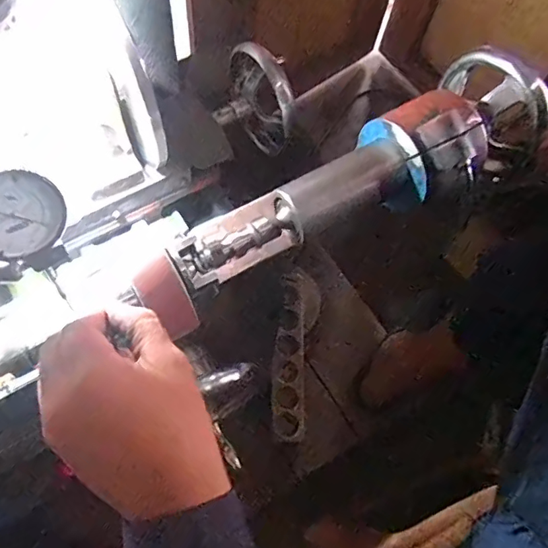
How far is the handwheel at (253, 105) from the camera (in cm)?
55.1
